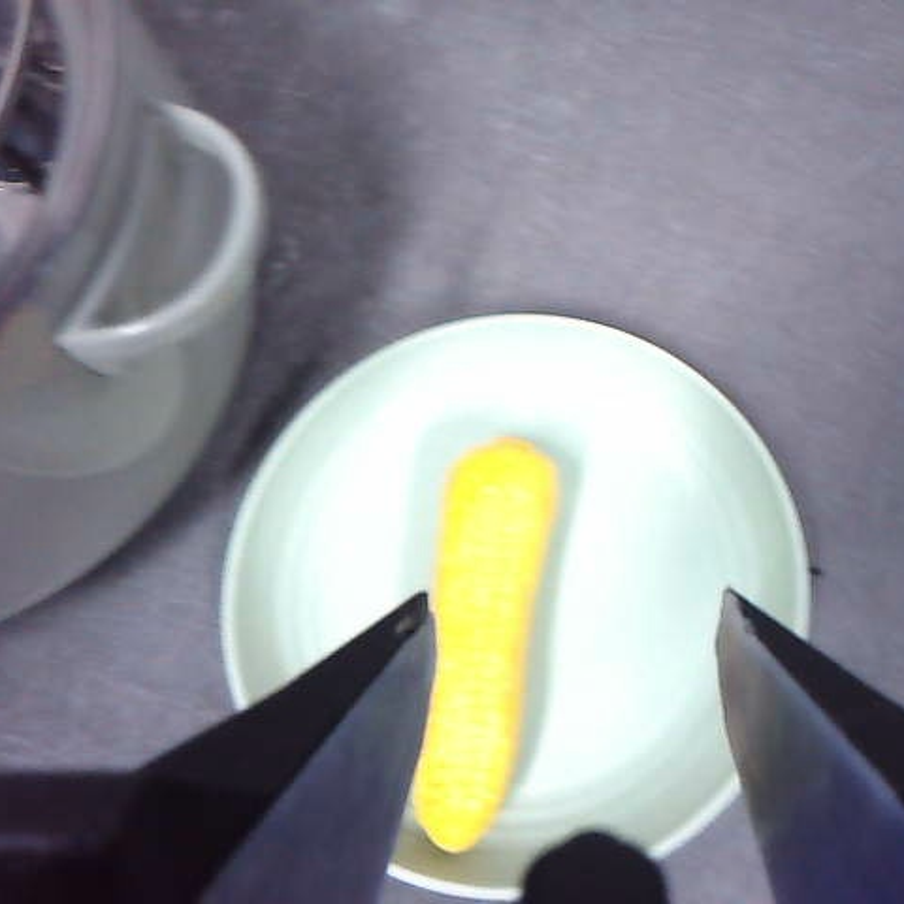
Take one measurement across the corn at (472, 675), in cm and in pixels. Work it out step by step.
Physical size ≈ 13.5 cm
Edge pixels: (445, 850), (510, 439)
Apparent size = sqrt((510 - 445)^2 + (850 - 439)^2) = 416 px
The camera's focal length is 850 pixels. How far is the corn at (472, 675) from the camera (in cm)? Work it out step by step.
Depth = focal length * physical size / apparent size = 850 * 13.5 / 416 = 27.6 cm
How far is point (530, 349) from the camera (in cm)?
32.9
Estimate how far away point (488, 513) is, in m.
0.287
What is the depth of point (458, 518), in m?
0.289
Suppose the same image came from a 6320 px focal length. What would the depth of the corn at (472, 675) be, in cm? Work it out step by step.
Depth = focal length * physical size / apparent size = 6320 * 13.5 / 416 = 205.1 cm
